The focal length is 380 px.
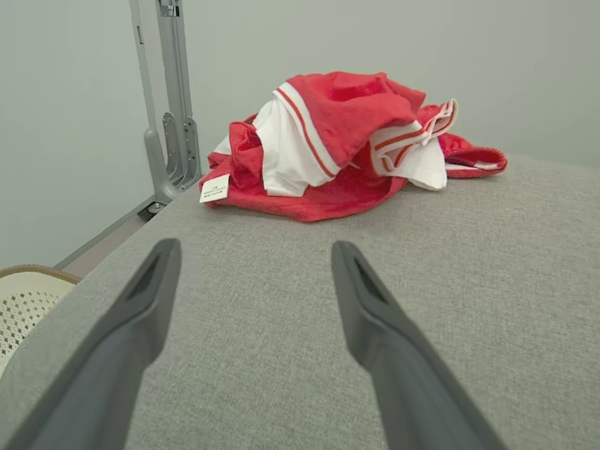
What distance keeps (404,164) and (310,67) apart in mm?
521

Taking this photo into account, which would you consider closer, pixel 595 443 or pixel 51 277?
pixel 595 443

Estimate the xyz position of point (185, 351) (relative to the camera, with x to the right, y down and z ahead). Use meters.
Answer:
(-0.071, 0.079, 0.227)

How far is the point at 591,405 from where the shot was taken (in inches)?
8.40

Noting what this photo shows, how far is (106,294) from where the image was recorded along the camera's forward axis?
26.8 cm

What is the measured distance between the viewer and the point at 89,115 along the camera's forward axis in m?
0.682

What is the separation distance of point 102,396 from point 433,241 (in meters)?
0.292

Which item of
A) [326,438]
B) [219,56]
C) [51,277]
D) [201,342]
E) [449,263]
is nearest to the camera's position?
[326,438]

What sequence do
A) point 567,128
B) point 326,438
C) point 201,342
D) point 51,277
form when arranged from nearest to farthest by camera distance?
point 326,438 < point 201,342 < point 51,277 < point 567,128

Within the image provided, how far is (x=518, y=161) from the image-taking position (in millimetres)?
468

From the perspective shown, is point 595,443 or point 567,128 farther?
point 567,128

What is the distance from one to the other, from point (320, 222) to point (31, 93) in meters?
0.557

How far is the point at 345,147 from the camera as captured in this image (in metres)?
0.286

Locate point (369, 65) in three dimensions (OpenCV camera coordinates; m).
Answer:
(0.134, -0.312, 0.774)

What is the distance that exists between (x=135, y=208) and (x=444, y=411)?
903mm

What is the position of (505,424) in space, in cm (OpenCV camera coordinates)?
(10.4, 10.1, 20.4)

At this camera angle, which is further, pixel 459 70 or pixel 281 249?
pixel 459 70

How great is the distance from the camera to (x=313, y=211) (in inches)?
13.10

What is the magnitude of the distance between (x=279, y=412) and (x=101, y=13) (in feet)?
2.523

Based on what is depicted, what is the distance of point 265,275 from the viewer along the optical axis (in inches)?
10.98

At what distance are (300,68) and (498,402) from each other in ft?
2.455

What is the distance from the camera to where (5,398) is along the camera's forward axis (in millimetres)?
206

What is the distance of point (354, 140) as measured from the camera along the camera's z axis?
0.915 feet
